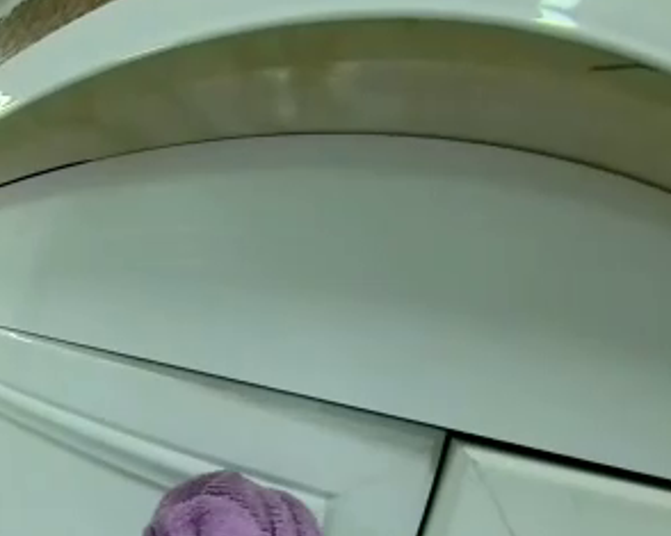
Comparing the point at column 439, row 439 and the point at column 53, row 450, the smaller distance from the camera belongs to the point at column 439, row 439.
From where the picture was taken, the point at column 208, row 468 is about 10.0cm away.
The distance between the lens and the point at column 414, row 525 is 8.5cm.
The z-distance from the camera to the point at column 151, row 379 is 11.2cm.
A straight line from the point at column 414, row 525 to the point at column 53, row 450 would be 16.6cm long.
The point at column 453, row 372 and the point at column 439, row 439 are 2.0cm apart.
